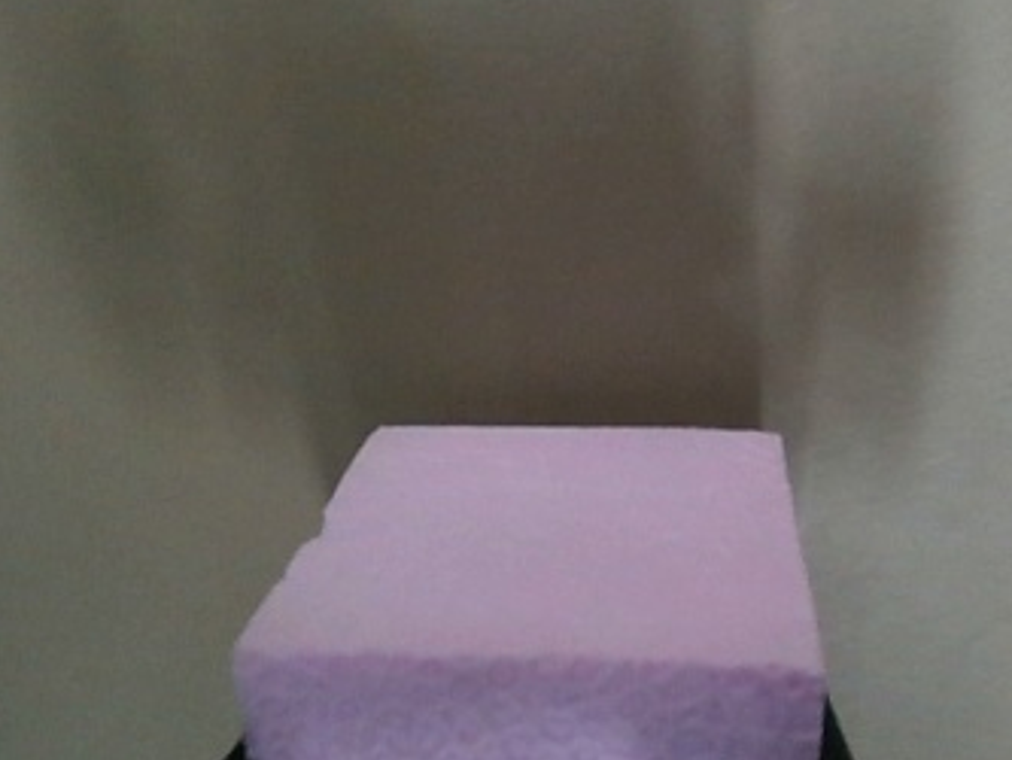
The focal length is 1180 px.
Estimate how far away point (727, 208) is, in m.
0.17
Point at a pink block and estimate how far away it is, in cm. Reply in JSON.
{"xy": [533, 682], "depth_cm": 11.4}
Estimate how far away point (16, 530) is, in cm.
22.1
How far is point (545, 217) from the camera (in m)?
0.18
